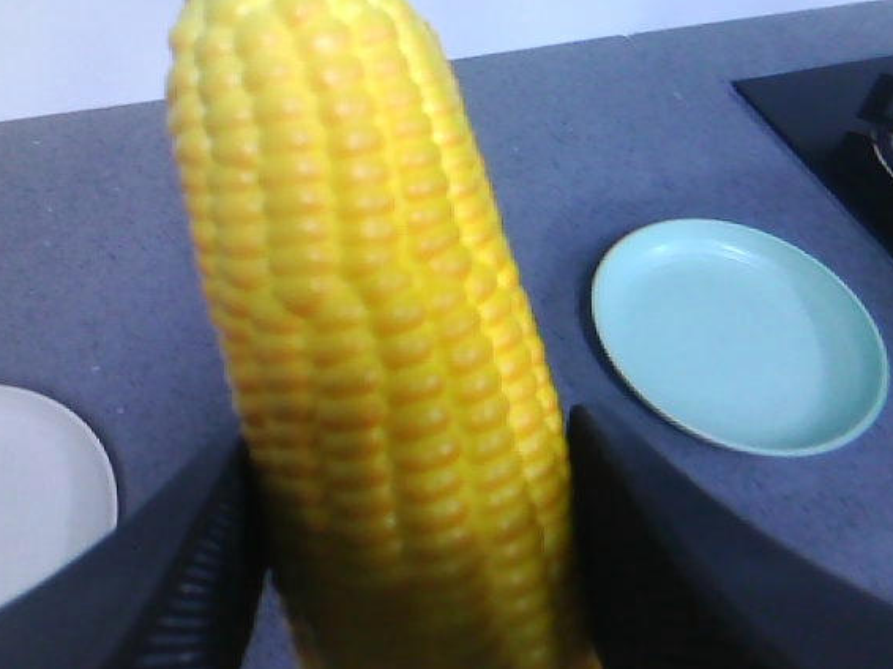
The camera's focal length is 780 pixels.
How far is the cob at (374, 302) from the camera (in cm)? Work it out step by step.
Real size ~ 3.9 cm
Edges: (221, 340), (515, 268)
Size in pixels = sqrt((515 - 221)**2 + (340 - 268)**2) = 303 px
Distance from the camera = focal length * real size / size in pixels = 780 * 3.9 / 303 = 10.0 cm
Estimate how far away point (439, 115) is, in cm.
9.6
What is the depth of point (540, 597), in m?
0.100
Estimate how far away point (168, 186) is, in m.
0.622
